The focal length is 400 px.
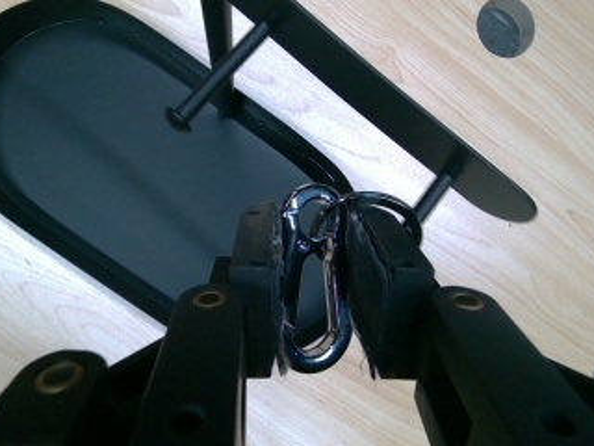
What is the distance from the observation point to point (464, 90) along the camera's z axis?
0.322 m

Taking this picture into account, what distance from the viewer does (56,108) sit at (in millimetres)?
273

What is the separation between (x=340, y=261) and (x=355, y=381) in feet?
0.782

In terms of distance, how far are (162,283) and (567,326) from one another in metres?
0.325

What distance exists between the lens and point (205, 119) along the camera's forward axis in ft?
0.944

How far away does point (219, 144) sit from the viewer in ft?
0.951

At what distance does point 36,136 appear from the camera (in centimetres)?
27.2

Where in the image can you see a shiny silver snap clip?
[316,287]

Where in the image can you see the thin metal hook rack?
(372, 103)

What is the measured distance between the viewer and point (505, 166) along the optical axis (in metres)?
0.328

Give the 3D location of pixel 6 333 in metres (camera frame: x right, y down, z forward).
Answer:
(-0.202, 0.077, 0.271)

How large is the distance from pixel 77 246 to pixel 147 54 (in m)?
0.144

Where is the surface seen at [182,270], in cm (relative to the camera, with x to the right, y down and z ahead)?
(-8.2, 3.4, 28.8)

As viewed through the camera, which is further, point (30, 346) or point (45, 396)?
point (30, 346)

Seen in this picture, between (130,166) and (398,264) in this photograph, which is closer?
(398,264)

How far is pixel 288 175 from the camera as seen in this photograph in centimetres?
29.8

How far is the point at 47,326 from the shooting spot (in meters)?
0.275

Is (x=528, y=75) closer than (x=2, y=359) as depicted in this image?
No

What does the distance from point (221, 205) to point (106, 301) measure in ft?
0.350
